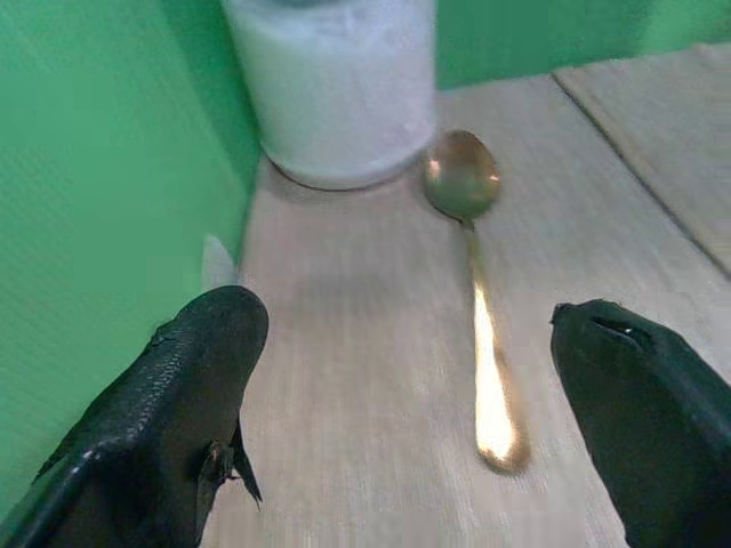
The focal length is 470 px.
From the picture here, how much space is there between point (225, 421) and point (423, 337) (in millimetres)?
157

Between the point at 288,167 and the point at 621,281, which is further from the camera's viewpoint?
the point at 288,167

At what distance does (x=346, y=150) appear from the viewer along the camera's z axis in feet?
0.86

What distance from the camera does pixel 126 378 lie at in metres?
0.07

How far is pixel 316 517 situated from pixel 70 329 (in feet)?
0.37

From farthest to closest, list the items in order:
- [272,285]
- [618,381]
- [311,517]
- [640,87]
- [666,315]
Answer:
[640,87] → [272,285] → [666,315] → [311,517] → [618,381]

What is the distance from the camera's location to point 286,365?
22.5 cm

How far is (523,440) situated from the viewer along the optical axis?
19.1 cm

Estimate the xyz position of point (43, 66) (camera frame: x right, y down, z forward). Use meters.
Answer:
(-0.096, -0.061, 0.137)

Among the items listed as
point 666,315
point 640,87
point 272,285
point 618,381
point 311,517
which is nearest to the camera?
point 618,381

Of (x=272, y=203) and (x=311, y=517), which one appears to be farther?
(x=272, y=203)

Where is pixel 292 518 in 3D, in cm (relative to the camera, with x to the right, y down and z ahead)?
(-3.0, 9.7, 18.3)

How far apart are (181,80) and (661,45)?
32.9 centimetres

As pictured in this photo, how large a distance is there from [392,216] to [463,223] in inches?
1.63

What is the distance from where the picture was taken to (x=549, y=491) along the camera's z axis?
0.586ft

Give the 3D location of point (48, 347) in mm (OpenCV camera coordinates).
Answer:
(-91, 21, 131)

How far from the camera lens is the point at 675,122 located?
0.30 m

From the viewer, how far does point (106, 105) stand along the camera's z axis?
0.16 metres

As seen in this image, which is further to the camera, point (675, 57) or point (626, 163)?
point (675, 57)

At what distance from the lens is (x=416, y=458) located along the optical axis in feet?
0.63

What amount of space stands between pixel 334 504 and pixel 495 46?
0.30 metres

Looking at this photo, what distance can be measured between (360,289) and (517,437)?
105mm

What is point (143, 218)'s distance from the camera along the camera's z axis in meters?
0.18
